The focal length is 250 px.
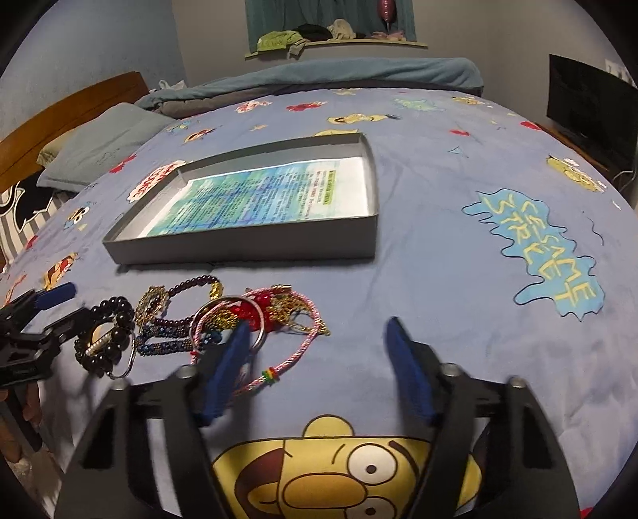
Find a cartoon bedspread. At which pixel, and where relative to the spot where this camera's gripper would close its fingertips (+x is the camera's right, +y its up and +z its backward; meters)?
(459,248), offset (0.107, 0.047, -0.034)

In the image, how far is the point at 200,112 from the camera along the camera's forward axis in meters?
0.968

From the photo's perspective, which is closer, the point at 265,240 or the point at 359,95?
the point at 265,240

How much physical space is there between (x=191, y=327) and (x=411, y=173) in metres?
0.260

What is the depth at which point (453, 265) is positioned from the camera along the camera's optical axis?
15.3 centimetres

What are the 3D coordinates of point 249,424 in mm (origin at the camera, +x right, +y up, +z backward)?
(-34, -84, -103)

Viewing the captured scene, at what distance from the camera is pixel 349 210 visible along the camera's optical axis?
21.5 centimetres

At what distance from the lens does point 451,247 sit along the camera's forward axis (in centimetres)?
16.5

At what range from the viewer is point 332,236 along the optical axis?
0.159m

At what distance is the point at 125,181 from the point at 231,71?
79.26 inches

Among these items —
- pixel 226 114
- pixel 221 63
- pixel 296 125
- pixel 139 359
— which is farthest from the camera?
pixel 221 63

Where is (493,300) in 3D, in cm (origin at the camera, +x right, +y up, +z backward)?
(11.5, -2.5, -12.7)

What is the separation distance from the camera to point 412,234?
0.181 meters

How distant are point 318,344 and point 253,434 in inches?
2.43

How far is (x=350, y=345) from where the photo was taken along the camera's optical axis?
127mm

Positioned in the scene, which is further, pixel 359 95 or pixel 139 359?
pixel 359 95

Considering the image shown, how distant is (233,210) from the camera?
10.06 inches

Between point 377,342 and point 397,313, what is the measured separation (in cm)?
2.2
